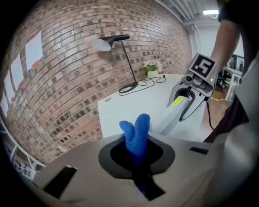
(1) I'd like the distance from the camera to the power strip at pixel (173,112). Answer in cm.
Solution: Around 12.6 cm.
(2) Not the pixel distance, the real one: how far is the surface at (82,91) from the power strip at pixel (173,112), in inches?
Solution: Looks like 23.2 in.
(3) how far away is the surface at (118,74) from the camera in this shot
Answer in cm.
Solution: That's 52.8 cm.
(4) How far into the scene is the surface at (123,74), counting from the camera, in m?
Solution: Maybe 0.556 m.
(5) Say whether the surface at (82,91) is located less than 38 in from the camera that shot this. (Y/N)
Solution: Y.
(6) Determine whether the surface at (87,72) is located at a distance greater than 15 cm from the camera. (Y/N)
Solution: Y.
